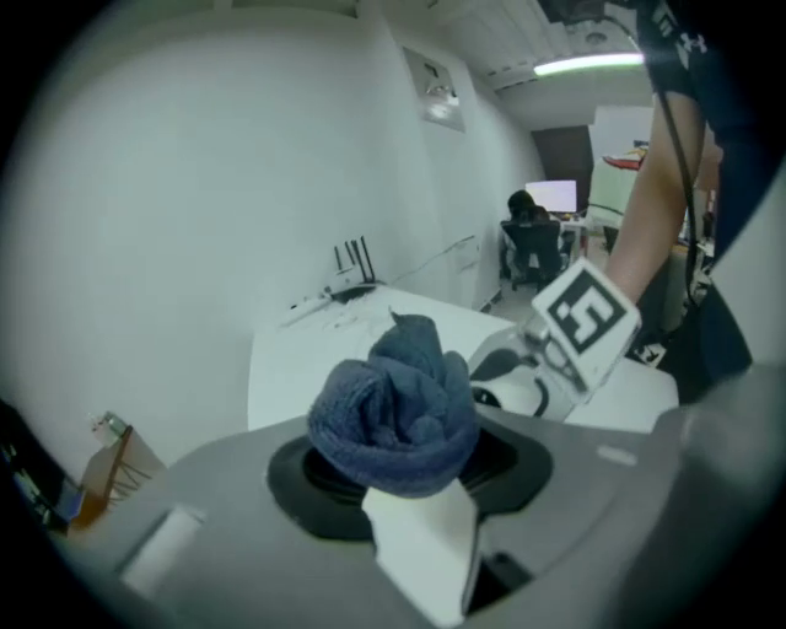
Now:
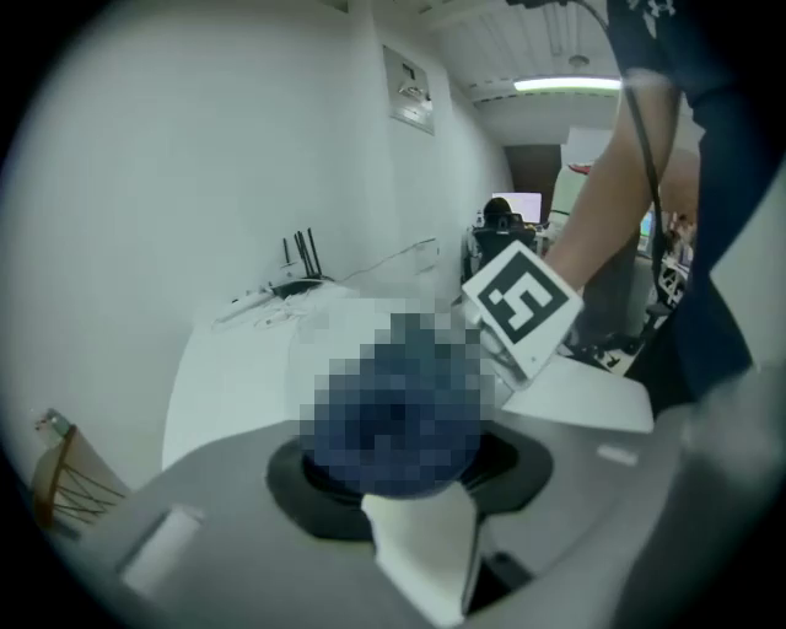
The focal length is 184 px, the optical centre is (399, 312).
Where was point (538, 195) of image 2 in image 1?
[572, 183]
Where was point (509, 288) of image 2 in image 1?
[575, 302]
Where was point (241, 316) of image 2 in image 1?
[303, 320]
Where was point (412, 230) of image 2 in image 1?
[452, 229]
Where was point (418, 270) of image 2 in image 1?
[460, 268]
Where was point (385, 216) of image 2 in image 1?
[426, 218]
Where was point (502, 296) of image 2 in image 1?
[569, 311]
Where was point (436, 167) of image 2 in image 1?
[469, 164]
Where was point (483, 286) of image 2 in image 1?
[551, 301]
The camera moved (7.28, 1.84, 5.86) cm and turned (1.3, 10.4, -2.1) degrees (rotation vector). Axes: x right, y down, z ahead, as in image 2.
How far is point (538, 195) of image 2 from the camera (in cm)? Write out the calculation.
Match in image 1: (572, 183)
Lens distortion: too large to triangulate
Depth ≈ 155.5 cm
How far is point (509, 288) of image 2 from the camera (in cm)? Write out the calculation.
Match in image 1: (575, 302)
Lens distortion: too large to triangulate
Depth ≈ 12.3 cm
